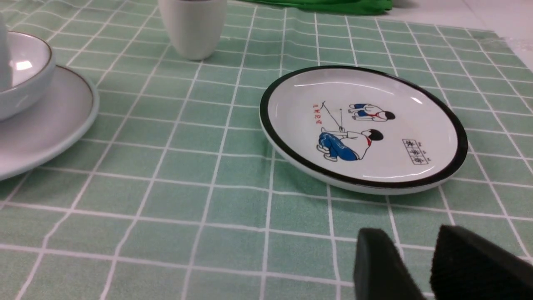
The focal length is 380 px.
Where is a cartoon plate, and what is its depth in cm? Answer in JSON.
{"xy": [362, 125], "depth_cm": 37.6}
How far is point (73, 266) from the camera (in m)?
0.24
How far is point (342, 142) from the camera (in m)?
0.35
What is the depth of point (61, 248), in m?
0.25
